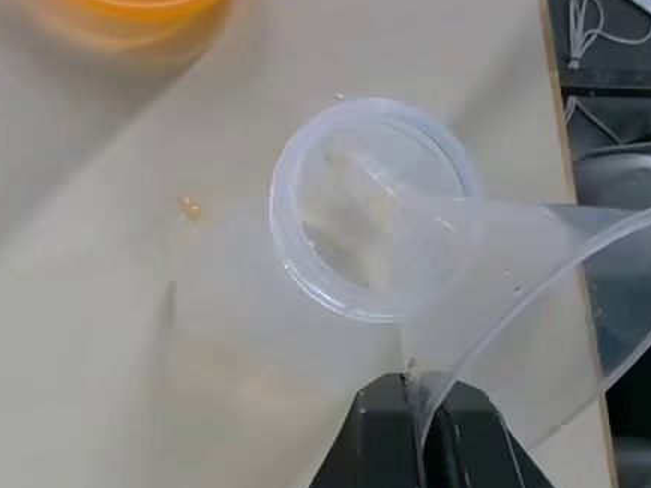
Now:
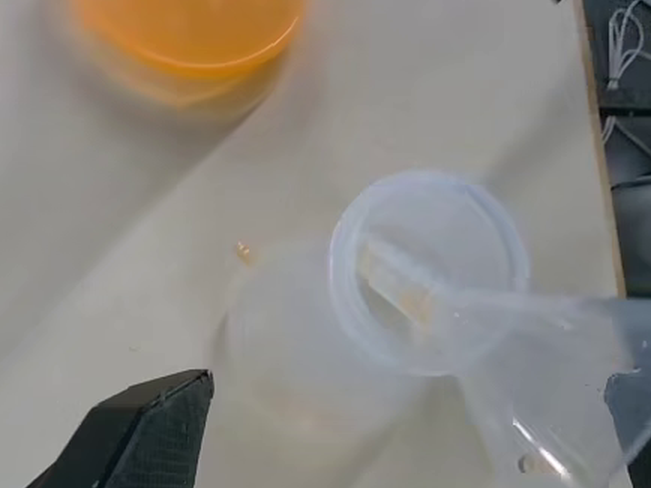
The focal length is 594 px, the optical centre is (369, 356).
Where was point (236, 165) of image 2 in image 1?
[181, 116]
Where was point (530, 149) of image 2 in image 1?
[489, 105]
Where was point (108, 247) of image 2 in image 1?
[43, 201]
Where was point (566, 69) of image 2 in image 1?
[525, 25]
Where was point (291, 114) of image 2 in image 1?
[239, 63]
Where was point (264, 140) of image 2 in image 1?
[211, 89]
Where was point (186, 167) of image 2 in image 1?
[127, 117]
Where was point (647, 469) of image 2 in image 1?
on the gripper
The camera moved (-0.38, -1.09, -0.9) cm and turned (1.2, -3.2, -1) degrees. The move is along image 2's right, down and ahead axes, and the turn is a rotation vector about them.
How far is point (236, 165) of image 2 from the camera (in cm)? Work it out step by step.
Match in image 1: (181, 116)
Lens distortion: small
Without the rotation = (181, 116) rotated by (-1.2, 3.2, 1) degrees = (222, 131)
Disparity in y = 131 − 165 = -34 px
Pixels from centre = 131 − 356 = -225 px
Depth = (focal length × move down − pixels from centre × move ahead) / disparity = (594 × (-1.09) − (-225) × (-0.9)) / (-34) = (-647.46 − 202.5) / (-34) = -849.96 / (-34) = 25.0 cm
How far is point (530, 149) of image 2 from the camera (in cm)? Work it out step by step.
Match in image 1: (489, 105)
Lens distortion: small
Without the rotation = (489, 105) rotated by (-1.2, 3.2, 1) degrees = (527, 119)
Disparity in y = 119 − 149 = -30 px
Pixels from centre = 119 − 356 = -237 px
Depth = (focal length × move down − pixels from centre × move ahead) / disparity = (594 × (-1.09) − (-237) × (-0.9)) / (-30) = (-647.46 − 213.3) / (-30) = -860.76 / (-30) = 28.7 cm
